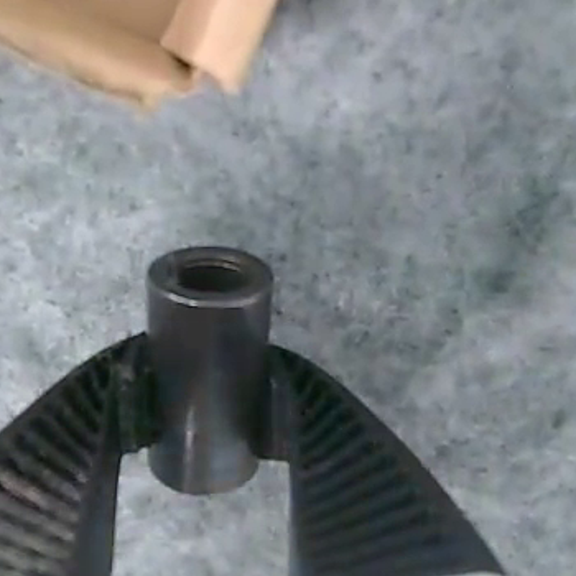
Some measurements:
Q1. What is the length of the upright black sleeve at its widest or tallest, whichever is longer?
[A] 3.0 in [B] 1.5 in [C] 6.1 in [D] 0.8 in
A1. [B]

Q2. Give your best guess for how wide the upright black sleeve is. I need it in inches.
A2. 0.7 in

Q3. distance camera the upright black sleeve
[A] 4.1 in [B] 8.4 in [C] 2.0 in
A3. [A]

